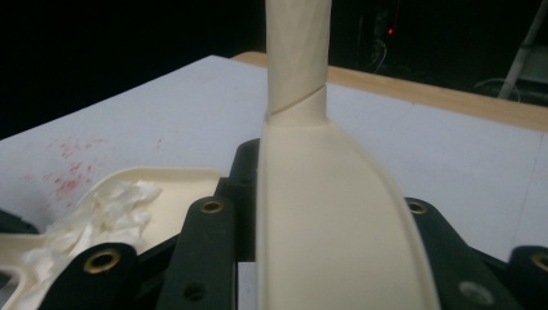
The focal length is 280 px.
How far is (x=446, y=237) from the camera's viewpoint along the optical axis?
6.2 centimetres

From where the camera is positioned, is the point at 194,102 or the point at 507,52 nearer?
the point at 194,102

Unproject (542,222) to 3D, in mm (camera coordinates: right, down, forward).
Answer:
(186, 47, 194)

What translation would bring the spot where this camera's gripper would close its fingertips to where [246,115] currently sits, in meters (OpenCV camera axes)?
(-0.043, -0.057, 0.247)

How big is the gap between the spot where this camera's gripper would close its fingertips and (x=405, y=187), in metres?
0.158

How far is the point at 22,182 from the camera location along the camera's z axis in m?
0.295

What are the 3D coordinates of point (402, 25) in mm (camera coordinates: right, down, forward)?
(770, -773, 1664)

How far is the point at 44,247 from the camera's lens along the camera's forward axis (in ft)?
0.648

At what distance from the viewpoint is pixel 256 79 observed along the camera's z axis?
1.485ft

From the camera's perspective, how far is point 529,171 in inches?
9.19

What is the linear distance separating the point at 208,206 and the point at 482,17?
1713 mm

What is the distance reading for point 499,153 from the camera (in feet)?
0.835

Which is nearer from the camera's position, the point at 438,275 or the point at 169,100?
the point at 438,275

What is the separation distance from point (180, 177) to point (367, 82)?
32.9cm

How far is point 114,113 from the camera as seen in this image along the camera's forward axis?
40.9cm

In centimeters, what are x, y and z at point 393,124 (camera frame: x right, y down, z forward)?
(13.2, -3.3, 30.9)

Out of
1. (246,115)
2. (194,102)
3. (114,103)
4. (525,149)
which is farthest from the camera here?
(114,103)

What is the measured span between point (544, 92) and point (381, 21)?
35.27 inches

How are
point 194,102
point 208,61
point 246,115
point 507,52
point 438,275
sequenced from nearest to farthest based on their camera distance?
1. point 438,275
2. point 246,115
3. point 194,102
4. point 208,61
5. point 507,52

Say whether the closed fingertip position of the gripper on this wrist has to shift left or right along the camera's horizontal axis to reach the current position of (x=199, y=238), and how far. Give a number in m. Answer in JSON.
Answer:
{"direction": "left", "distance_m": 0.025}

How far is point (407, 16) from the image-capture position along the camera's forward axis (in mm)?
1618

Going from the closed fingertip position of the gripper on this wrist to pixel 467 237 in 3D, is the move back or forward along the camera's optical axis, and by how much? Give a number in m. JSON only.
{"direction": "forward", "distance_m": 0.078}

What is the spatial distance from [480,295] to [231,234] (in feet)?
0.156

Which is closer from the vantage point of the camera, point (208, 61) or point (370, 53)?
point (208, 61)

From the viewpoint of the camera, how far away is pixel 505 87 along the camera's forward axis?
1306 mm

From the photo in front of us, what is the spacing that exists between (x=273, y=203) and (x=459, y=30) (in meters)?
1.757

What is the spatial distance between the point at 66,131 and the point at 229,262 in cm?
42.8
